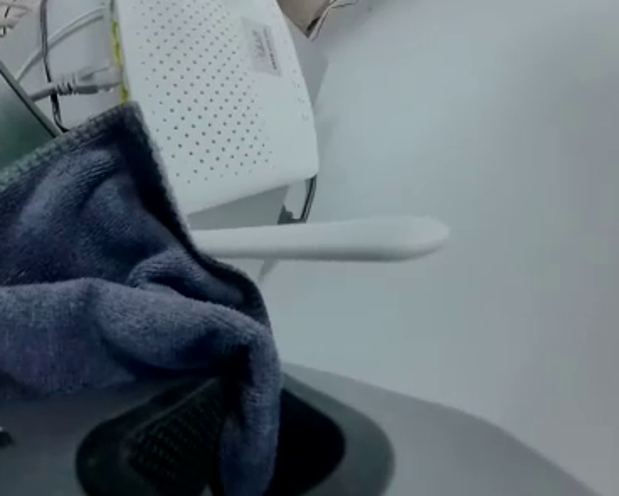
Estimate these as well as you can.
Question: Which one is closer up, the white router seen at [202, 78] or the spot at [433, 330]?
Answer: The white router seen at [202, 78].

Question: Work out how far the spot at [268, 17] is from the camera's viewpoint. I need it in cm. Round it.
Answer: 13 cm.

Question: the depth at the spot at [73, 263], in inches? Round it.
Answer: 2 in.

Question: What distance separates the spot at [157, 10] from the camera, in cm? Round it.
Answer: 8 cm.

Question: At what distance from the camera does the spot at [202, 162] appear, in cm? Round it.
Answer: 11 cm.

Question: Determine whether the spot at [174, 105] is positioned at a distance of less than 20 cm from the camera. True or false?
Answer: True.

